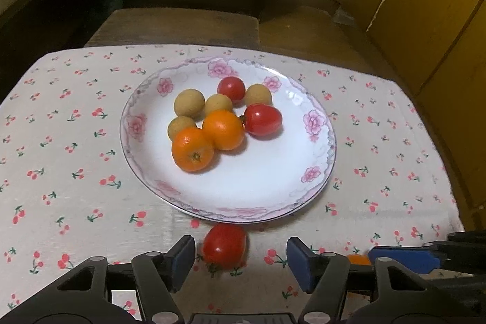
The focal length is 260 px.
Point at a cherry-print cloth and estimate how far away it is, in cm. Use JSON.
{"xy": [54, 174], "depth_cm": 18.5}
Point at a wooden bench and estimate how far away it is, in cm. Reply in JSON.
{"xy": [178, 28], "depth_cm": 35.0}
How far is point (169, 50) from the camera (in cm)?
29.6
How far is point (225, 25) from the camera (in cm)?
37.6
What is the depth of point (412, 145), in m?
0.29
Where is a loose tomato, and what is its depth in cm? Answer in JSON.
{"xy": [224, 248], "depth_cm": 16.3}
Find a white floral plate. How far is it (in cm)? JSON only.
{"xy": [243, 198], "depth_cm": 20.4}
